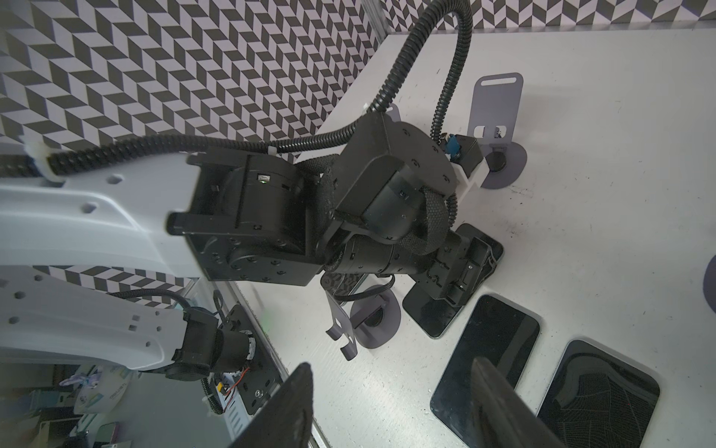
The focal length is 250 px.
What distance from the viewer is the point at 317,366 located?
0.383 m

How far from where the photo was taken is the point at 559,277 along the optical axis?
290 millimetres

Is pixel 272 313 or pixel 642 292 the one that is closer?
pixel 642 292

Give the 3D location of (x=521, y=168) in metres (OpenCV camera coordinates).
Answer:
(0.198, -0.096, 0.362)

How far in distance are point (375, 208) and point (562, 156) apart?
32.4cm

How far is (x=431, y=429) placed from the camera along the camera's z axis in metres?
0.286

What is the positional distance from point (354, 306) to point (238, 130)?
1.634 feet

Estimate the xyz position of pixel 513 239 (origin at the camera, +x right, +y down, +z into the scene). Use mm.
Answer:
(168, 1, 328)

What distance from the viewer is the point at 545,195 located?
0.333 m

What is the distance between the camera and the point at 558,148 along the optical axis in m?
0.350

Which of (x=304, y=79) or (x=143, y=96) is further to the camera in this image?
(x=304, y=79)

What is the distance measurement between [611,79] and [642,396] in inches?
15.26

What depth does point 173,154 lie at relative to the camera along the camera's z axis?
0.487 ft

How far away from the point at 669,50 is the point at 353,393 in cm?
61.9

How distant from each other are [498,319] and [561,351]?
6.5 cm

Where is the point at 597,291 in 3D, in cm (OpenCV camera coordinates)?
(22.9, 5.3, 26.9)

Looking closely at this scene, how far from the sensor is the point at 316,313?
1.380ft

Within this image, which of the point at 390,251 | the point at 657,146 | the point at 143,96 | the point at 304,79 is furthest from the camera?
the point at 304,79

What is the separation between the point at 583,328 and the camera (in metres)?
0.262

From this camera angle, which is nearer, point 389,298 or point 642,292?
point 642,292

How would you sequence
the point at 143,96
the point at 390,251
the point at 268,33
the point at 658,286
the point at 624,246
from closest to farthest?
1. the point at 390,251
2. the point at 658,286
3. the point at 624,246
4. the point at 143,96
5. the point at 268,33

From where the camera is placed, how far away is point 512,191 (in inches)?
13.97

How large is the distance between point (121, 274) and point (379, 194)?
0.705 m
